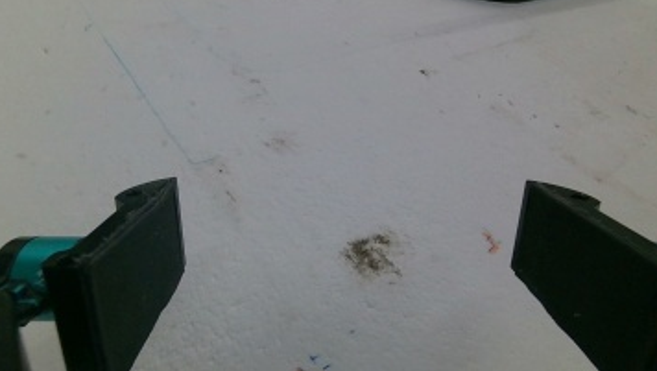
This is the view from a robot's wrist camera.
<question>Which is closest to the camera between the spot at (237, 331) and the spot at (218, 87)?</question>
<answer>spot at (237, 331)</answer>
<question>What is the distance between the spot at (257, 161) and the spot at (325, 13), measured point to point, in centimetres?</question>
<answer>17.9</answer>
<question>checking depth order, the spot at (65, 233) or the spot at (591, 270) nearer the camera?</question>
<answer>spot at (591, 270)</answer>
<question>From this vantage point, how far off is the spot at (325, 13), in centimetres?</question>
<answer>31.4</answer>
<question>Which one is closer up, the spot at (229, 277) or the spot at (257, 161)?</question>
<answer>spot at (229, 277)</answer>
